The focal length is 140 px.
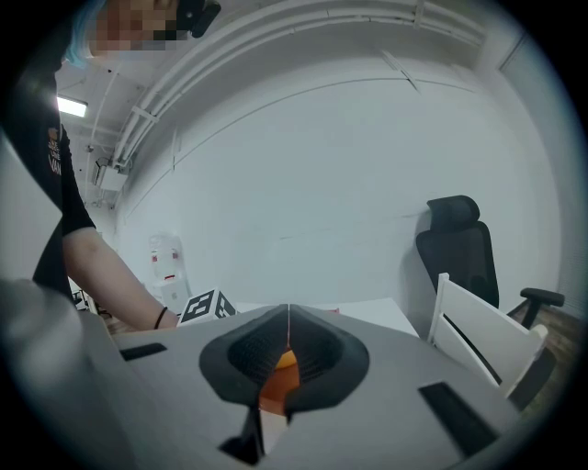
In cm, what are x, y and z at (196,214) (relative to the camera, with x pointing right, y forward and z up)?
(-87.8, 108.9, 17.6)

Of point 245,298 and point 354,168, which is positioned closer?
point 354,168

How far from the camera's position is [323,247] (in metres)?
0.79

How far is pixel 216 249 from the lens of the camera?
1019 millimetres

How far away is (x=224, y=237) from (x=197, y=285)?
0.63m

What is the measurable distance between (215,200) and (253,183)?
37.3cm

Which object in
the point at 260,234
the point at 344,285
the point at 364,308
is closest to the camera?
the point at 364,308

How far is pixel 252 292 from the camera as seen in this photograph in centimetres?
93.2

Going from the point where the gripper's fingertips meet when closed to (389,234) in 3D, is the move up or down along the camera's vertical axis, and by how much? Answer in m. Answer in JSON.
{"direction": "up", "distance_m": 0.050}

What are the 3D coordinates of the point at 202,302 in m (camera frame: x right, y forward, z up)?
(-0.137, 0.173, -0.103)

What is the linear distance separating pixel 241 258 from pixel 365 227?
834 mm

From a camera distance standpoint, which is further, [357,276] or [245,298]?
[245,298]

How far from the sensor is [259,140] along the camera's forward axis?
88.5 cm

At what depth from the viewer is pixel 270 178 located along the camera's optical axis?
866mm

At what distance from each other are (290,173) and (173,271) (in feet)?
4.66

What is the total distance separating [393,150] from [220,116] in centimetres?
151.7

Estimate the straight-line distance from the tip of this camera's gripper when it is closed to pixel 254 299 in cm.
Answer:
96.5

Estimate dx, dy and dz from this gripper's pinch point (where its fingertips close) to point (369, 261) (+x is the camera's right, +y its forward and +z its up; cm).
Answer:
(43.2, 60.9, -10.0)

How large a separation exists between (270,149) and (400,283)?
1182mm

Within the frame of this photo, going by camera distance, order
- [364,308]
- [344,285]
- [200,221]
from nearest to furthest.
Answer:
[364,308], [344,285], [200,221]

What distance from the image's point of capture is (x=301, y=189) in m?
0.81

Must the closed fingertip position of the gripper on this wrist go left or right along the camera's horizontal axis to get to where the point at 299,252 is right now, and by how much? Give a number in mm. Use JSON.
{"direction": "right", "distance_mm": 42}

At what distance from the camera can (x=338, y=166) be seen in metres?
0.75

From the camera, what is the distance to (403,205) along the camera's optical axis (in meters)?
0.65

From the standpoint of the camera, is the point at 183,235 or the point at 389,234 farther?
the point at 183,235

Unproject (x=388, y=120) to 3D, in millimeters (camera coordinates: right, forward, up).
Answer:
(604, 639, 728)

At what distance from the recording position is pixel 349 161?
727 mm
